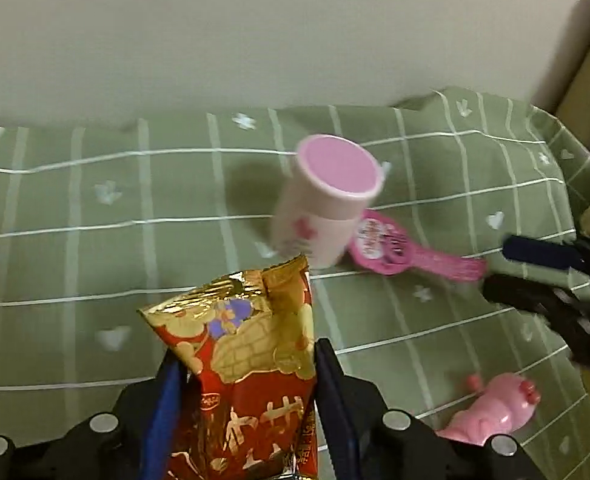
pink-lidded white cup position in the image = (325, 198)
the spot at (351, 410) z distance from camera (cm) = 8.1
pink pig toy visible = yes
Euclidean the spot at (216, 165)–the green checked cloth at (19, 264) (cm) = 14.6
camera range to the pink brush (cm) = 24.3
